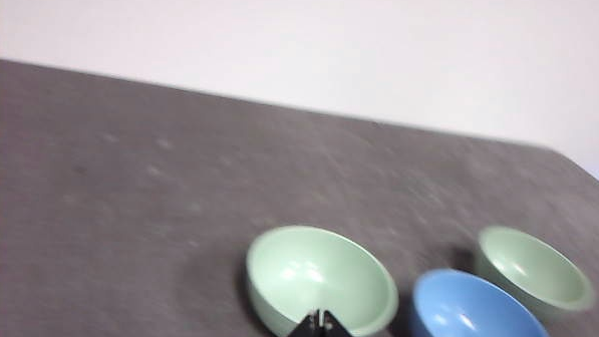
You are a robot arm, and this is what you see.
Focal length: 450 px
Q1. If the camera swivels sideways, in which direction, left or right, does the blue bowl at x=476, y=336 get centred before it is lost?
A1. right

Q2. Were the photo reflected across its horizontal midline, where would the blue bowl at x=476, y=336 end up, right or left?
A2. right

